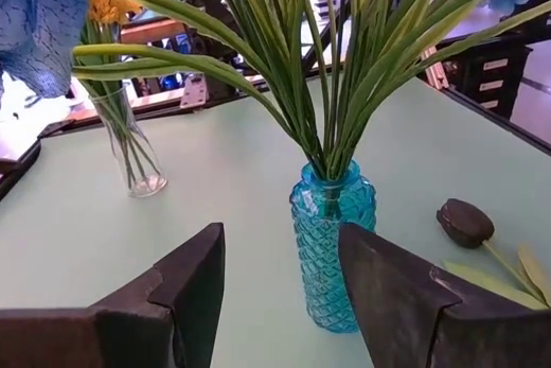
Which of the flower @ (109, 7) or the blue vase @ (335, 203) would a ball rolled straight from the camera at constant speed take longer to hit, if aimed at each in turn?
Answer: the flower
If the arm picks up the flower @ (109, 7) and sets it down on the blue vase @ (335, 203), is its sideways motion in the image leftward?
Answer: no
If a printer prints this photo starting from its top edge, which of the flower @ (109, 7) or the blue vase @ (335, 203) gets printed first?
Answer: the flower
With a dark bar growing down from the image's top, would the blue vase @ (335, 203) stay uncovered longer than the flower @ (109, 7)?
Answer: yes
A tight bounding box around the blue vase @ (335, 203) must grow to also include the flower @ (109, 7). Which side edge has to be pushed outward, the right or left one?
Answer: left
